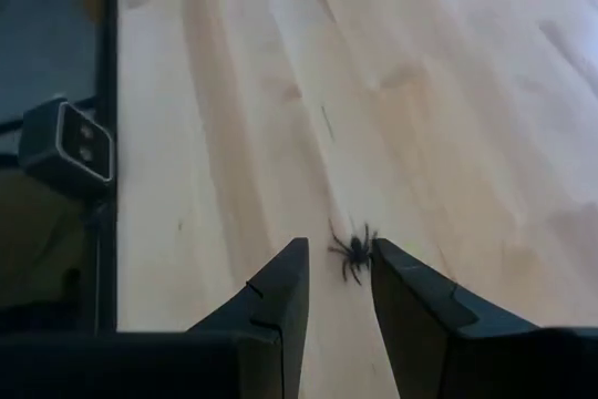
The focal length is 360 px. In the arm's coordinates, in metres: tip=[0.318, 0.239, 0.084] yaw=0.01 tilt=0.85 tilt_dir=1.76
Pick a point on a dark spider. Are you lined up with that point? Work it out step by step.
Dark spider: at (351, 254)
Spot straight below the gripper: (369, 311)
Gap right in the picture: about -0.008 m
Gap up in the picture: about 0.031 m
Picture right, in the arm's axes = (cos(yaw), sin(yaw)) = (cos(0.01), sin(0.01)) = (1.000, 0.010)
Picture up, in the arm's axes = (-sin(yaw), cos(yaw)) = (-0.010, 1.000)
Move = gap right * picture right + gap up * picture up = -0.008 * (1.000, 0.010) + 0.031 * (-0.010, 1.000) = (-0.008, 0.031) m
New position = tip + move = (0.318, 0.239) + (-0.008, 0.031) = (0.310, 0.270) m
Distance to move = sqrt((-0.008)^2 + 0.031^2) = 0.032 m
Lined up (within 0.02 m)? 0.032 >= 0.02, so no
